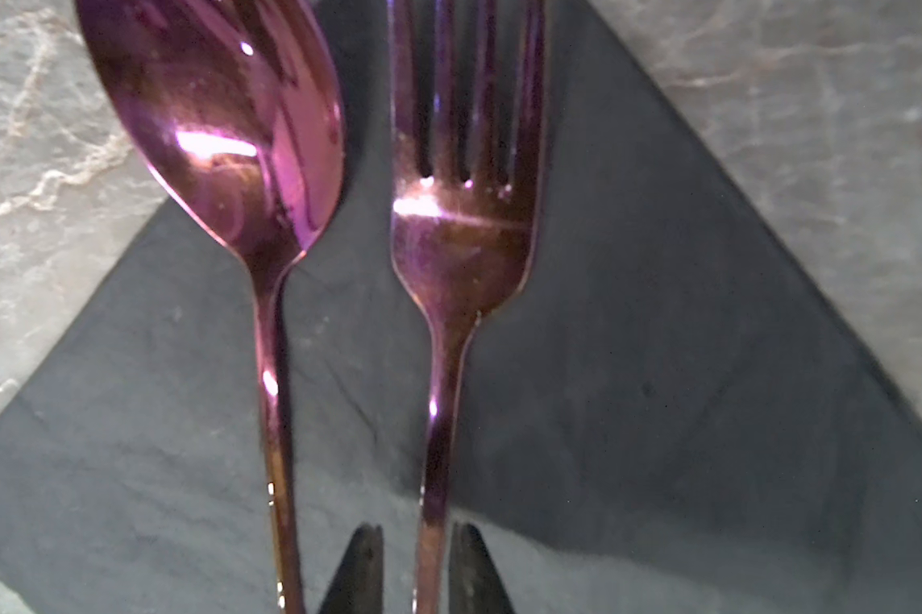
Question: If things can only be pushed leftward in the camera's view, which of the spoon near (198, 26) or the fork near (467, 197) should be pushed to widen the gap between them?
Answer: the spoon

Question: In a mirrored copy of this image, which would be further left, the fork near (467, 197) or the spoon near (198, 26)?
Answer: the fork

